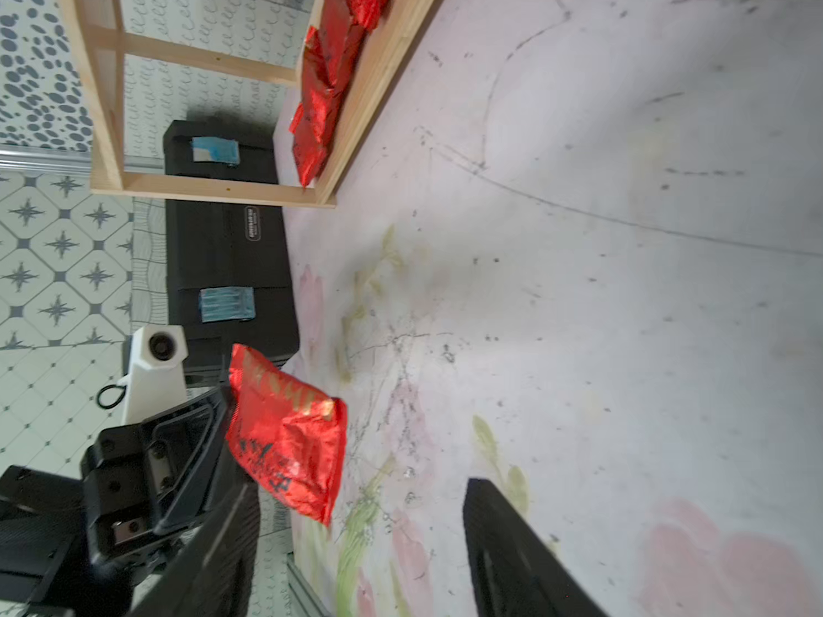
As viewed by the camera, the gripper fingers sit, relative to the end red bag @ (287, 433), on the right.
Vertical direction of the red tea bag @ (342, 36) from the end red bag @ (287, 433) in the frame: up
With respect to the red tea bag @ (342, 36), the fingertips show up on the right side of the frame.
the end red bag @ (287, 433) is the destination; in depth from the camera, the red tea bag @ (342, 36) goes closer
